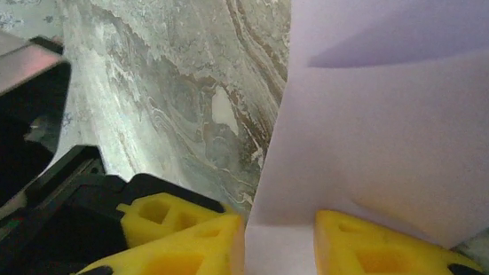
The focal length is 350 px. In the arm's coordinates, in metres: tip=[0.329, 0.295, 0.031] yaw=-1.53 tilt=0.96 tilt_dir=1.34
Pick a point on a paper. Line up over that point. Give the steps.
Paper: pixel (418, 107)
Going straight down, the gripper lands at: (302, 219)
Error right in the picture ≈ 0.032 m
Error up in the picture ≈ 0.038 m
Picture right, in the arm's axes = (cos(yaw), sin(yaw)) = (cos(-1.53), sin(-1.53)) = (0.041, -0.999)
Picture up, in the arm's axes = (-sin(yaw), cos(yaw)) = (0.999, 0.041)
Move = error right · picture right + error up · picture up = 0.032 · (0.041, -0.999) + 0.038 · (0.999, 0.041) = (0.039, -0.030) m
Goal = tip + move = (0.329, 0.295) + (0.039, -0.030) = (0.368, 0.265) m
Length of the move = √(0.039² + (-0.030)²) = 0.049 m
Lined up to begin with (within 0.02 m)? 0.049 ≥ 0.02, so no
